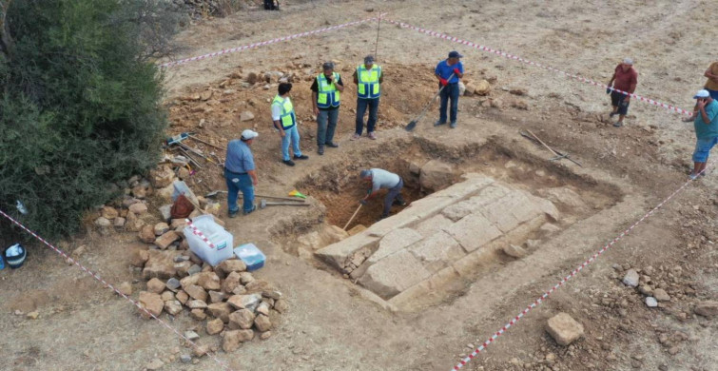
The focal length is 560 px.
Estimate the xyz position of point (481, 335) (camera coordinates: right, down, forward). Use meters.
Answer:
(1.33, 1.62, 6.02)

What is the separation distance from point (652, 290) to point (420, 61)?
327 inches

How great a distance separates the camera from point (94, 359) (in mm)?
5641

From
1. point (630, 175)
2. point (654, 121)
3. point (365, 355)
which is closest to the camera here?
point (365, 355)

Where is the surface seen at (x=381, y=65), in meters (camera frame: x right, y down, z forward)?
(0.53, -2.79, 12.91)

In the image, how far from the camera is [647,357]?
591 centimetres

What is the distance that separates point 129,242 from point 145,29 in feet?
13.5

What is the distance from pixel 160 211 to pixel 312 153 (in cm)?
289

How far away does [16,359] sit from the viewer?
222 inches

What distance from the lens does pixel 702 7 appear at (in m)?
17.8

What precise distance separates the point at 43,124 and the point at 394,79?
7201 mm

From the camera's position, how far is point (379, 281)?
269 inches

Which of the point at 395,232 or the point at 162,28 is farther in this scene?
the point at 162,28

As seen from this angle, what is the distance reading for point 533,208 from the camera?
27.6ft

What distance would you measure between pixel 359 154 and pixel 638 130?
5236mm

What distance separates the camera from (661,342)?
6.07 meters

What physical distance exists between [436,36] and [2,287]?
1192 centimetres

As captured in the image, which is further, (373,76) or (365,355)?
(373,76)

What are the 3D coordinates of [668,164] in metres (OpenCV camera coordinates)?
(5.21, -0.36, 9.38)

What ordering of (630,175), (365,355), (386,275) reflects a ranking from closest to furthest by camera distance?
(365,355) → (386,275) → (630,175)

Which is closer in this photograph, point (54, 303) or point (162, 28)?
point (54, 303)

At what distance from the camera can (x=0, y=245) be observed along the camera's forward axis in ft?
22.8

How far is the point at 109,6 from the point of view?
7582 mm
